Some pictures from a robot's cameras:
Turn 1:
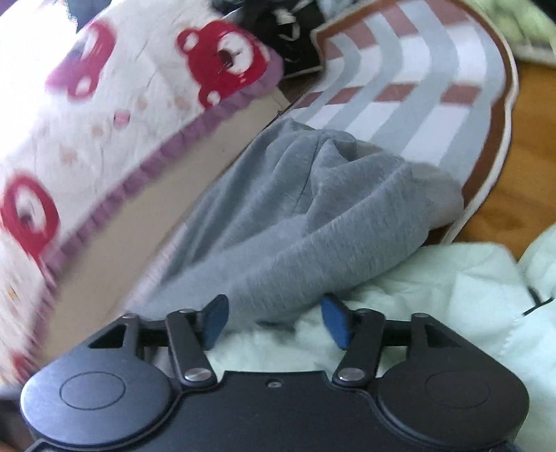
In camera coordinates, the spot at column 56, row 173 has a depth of 0.423 meters.
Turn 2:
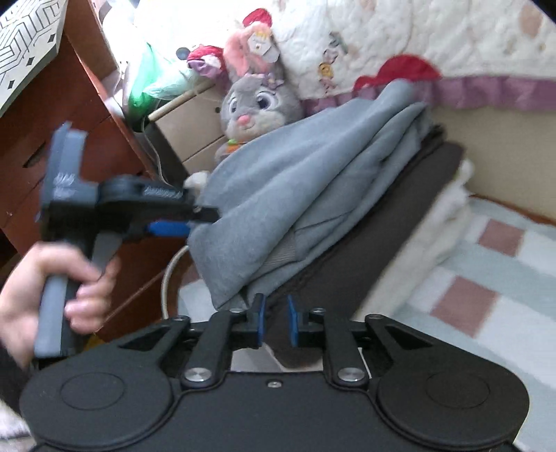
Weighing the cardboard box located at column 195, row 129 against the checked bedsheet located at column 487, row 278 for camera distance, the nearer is the checked bedsheet.
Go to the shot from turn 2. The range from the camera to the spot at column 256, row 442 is 0.037 meters.
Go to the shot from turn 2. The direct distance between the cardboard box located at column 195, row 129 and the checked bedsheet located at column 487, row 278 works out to 0.724 meters.
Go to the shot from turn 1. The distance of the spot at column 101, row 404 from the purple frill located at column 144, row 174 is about 0.559 meters.
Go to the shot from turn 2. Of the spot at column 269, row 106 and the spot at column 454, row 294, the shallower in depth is the spot at column 454, row 294.
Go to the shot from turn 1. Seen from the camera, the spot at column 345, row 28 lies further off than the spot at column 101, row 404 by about 0.370 meters.
